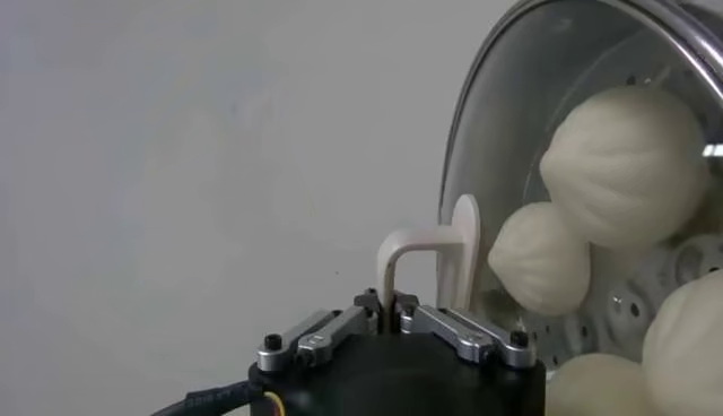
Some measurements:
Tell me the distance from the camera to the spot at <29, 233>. Depth: 48.9 centimetres.
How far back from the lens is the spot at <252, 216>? Estimated at 50.4 centimetres.
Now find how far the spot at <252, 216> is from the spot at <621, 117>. Roughly 43.1 centimetres in a straight line.
